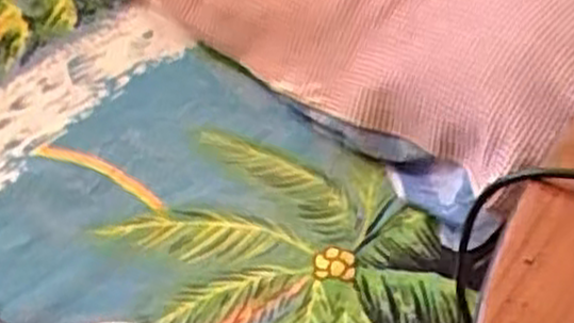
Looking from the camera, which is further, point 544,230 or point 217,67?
point 217,67

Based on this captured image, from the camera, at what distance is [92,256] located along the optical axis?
2.613 feet

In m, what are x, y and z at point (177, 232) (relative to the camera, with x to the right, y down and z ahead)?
(-0.100, 0.065, 0.802)

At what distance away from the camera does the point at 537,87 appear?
2.334 feet

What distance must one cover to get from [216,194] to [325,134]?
12.0 cm

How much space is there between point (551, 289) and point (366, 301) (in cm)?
32.7

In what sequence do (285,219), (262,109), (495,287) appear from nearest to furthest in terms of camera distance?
(495,287) → (285,219) → (262,109)

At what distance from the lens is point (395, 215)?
779mm

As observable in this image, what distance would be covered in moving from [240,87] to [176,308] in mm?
261

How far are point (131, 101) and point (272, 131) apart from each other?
0.155 meters

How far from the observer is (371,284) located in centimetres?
74.6

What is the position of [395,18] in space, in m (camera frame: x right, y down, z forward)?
(0.101, -0.133, 0.777)

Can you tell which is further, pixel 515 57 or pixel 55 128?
pixel 55 128

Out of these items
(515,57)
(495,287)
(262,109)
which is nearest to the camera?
(495,287)

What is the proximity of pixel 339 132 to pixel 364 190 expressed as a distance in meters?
0.061

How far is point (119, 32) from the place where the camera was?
0.958m

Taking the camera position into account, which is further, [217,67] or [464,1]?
[217,67]

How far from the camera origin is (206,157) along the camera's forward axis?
0.852 metres

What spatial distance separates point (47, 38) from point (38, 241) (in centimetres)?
25.2

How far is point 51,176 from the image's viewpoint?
848 mm

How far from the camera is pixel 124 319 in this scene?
0.749m

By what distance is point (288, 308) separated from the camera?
743 mm

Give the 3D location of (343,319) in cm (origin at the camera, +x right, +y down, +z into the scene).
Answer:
(4.9, 13.3, 72.8)
